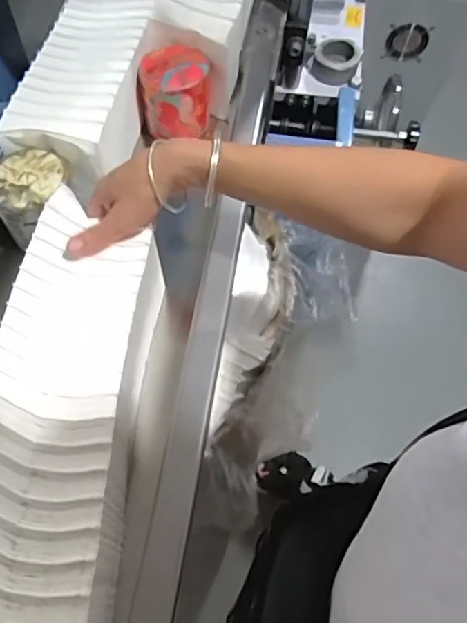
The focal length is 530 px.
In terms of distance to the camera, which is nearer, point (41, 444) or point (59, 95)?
point (41, 444)

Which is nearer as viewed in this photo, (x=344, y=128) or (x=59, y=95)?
(x=59, y=95)

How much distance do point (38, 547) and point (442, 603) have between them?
25.5cm

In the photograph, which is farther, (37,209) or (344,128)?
(344,128)

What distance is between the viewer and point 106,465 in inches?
15.19

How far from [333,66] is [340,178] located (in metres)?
0.578

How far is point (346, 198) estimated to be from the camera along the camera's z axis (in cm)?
42.4

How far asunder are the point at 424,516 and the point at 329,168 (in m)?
0.259

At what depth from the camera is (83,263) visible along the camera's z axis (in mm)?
468

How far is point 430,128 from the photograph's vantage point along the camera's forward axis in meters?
1.863

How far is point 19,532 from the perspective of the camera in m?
0.364

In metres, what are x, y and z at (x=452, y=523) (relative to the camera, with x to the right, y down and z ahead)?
(0.093, 0.091, 0.248)

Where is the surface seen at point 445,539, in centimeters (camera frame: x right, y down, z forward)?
(9.0, 9.7, 24.7)

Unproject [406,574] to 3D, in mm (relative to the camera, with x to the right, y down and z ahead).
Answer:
(76, 118, 256)

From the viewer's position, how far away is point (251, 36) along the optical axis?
0.772 metres

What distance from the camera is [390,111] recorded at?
1076 millimetres

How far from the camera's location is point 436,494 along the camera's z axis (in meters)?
0.261

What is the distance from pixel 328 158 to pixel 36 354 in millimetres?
281

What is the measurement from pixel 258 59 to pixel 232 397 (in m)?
0.465

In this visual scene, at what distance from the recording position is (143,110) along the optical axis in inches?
25.68

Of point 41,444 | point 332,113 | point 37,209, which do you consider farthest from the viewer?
point 332,113

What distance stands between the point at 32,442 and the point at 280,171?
28.6 cm

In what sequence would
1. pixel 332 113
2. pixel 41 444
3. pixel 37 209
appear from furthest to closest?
pixel 332 113 > pixel 37 209 > pixel 41 444
